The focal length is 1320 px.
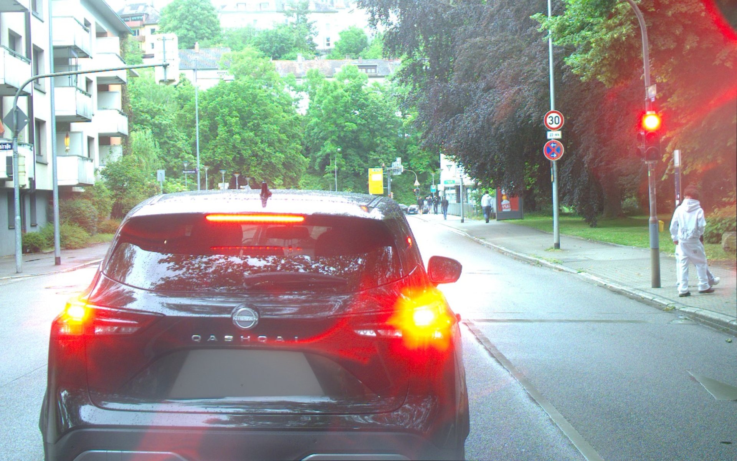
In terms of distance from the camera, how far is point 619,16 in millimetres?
32473

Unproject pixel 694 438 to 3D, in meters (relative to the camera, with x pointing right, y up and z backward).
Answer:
(2.21, -1.42, -8.86)

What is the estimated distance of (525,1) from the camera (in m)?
50.2

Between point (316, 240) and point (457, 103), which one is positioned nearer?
point (316, 240)

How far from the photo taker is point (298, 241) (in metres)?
5.15

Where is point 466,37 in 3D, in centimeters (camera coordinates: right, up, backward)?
(436, 815, -5728)

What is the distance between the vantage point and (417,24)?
6297cm

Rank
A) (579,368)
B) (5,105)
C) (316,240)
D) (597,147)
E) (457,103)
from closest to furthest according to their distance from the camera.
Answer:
1. (316,240)
2. (579,368)
3. (5,105)
4. (597,147)
5. (457,103)

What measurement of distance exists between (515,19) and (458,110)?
4.83 m

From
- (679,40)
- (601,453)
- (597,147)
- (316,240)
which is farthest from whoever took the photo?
(597,147)

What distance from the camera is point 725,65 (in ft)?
112

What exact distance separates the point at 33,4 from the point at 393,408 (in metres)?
39.5

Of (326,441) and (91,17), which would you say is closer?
(326,441)

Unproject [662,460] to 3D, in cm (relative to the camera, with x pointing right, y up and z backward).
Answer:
(184, -144, -815)

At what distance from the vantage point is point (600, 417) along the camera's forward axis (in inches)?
385

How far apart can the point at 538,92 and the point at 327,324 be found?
133 ft

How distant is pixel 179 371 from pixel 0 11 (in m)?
40.6

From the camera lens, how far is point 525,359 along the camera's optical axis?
13.4m

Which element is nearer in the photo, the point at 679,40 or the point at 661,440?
the point at 661,440

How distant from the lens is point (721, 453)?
8425mm

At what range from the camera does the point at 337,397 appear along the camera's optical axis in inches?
204

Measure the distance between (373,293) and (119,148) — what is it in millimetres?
63883

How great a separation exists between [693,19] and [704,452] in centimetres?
2559
